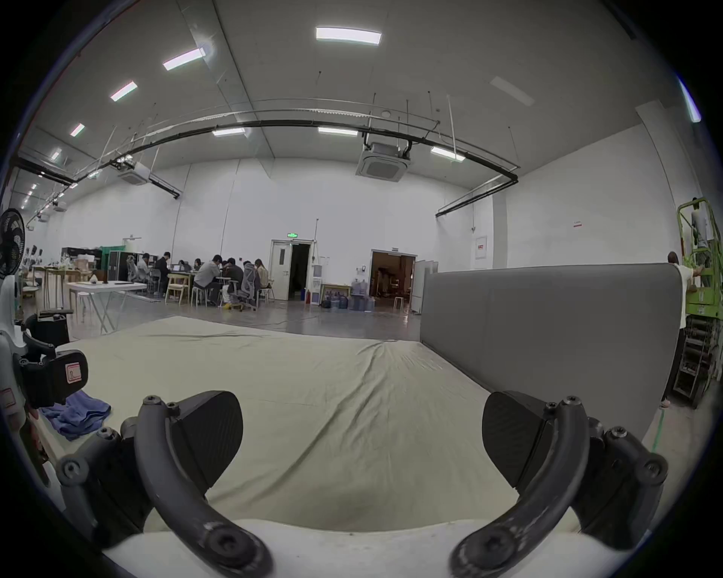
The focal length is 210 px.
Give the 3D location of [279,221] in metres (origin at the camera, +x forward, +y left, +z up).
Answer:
(6.848, 2.825, 2.367)

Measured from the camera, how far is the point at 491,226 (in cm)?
673.7

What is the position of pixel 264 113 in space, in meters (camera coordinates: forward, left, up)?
(4.138, 2.630, 4.785)

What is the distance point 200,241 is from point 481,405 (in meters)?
8.88

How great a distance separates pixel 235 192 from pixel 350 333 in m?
6.79

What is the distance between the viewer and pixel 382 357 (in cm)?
112.2

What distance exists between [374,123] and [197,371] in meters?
6.24

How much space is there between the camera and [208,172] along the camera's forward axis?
6.24m

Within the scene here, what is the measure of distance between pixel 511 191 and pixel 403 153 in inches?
227.15

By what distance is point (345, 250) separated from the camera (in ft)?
23.68

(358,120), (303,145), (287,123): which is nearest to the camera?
(287,123)

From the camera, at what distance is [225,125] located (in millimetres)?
2776

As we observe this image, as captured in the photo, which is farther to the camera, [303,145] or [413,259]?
[413,259]

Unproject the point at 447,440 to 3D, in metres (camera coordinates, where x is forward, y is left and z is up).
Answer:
(0.449, -0.229, -0.406)

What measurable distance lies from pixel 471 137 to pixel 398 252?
4556 millimetres

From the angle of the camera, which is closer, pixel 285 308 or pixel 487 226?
pixel 285 308

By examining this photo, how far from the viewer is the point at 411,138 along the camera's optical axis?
129.32 inches

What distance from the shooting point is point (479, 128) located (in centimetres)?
401.2

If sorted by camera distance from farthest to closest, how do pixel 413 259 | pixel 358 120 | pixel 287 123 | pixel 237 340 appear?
1. pixel 413 259
2. pixel 358 120
3. pixel 287 123
4. pixel 237 340

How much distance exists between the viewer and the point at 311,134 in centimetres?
539.0

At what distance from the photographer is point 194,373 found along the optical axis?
607 millimetres

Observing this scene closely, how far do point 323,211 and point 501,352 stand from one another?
726.9 centimetres

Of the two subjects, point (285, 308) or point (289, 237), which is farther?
point (289, 237)
